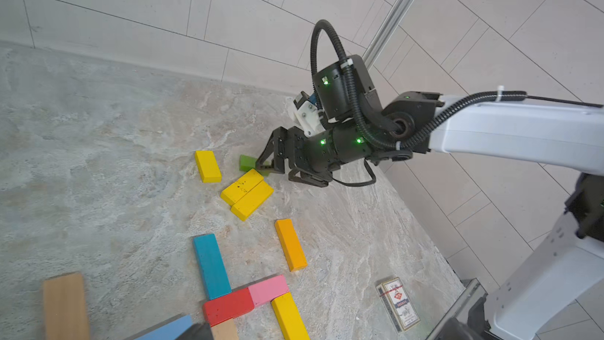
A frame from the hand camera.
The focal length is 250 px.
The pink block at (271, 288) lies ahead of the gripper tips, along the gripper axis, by 21 cm.
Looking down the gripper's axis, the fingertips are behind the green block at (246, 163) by 41 cm.
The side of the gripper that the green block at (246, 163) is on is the left.
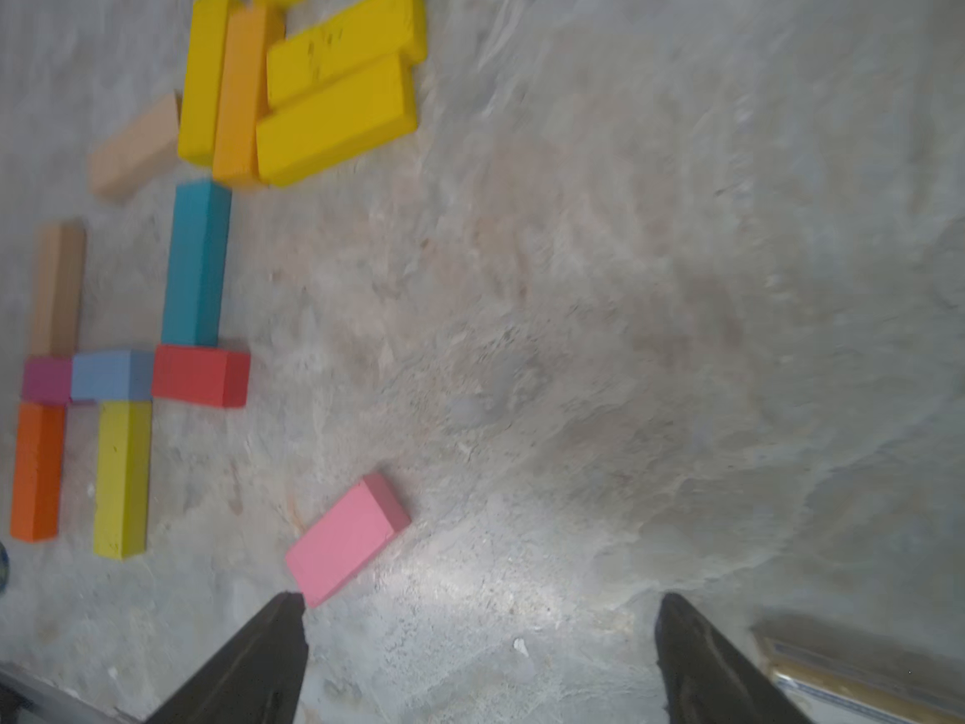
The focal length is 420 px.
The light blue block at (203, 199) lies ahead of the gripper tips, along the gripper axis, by 20 cm.
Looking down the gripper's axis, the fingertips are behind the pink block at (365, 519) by 8 cm.
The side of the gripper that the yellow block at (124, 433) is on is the left.
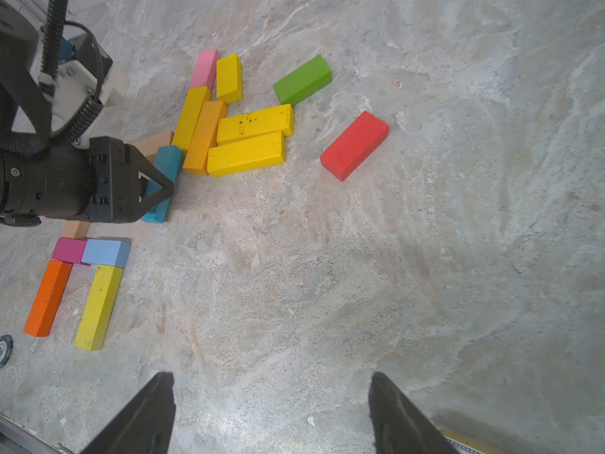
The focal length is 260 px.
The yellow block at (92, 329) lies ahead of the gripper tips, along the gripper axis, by 15 cm.
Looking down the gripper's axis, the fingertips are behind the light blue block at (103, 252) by 21 cm.
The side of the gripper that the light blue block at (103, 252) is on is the left.
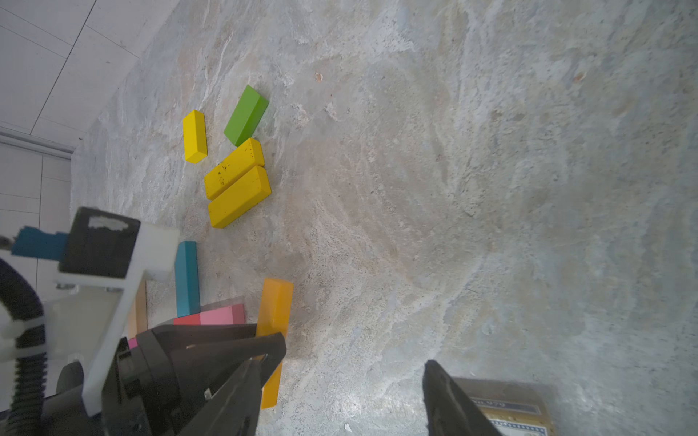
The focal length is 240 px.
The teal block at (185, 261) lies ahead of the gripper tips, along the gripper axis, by 20 cm.
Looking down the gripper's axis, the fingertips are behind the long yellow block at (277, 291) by 9 cm.
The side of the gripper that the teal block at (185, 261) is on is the left.
